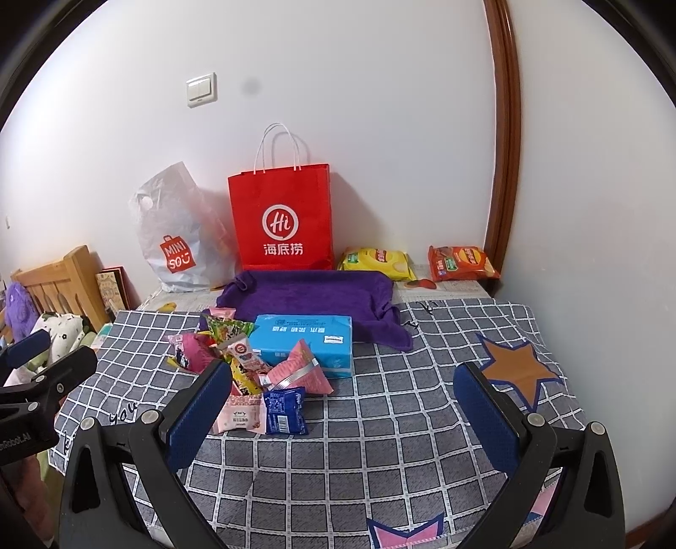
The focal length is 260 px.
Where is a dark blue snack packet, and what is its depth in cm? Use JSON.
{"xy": [285, 418], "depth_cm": 27.6}
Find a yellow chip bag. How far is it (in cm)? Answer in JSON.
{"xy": [393, 264], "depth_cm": 63.5}
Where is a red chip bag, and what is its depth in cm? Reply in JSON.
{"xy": [449, 262], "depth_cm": 64.0}
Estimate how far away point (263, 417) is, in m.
0.289
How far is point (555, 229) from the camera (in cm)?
42.4
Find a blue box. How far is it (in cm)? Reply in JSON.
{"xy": [327, 334], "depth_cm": 36.5}
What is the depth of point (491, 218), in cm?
64.9
